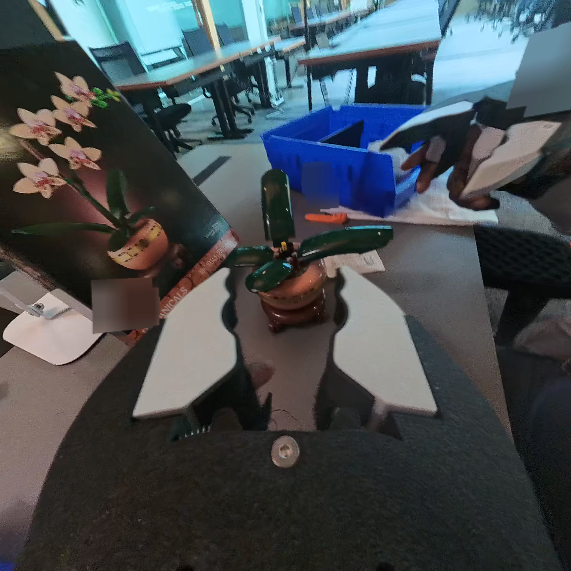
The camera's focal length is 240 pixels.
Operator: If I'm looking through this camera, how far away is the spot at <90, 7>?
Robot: 367.8cm
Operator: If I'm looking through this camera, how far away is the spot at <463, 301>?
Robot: 27.3cm
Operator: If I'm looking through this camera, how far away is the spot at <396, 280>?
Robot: 30.8cm
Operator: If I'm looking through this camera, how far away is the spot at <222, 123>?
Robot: 294.1cm
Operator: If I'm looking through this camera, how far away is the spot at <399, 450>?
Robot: 5.0cm
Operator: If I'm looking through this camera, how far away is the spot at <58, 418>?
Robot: 25.1cm
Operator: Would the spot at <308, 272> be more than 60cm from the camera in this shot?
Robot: No
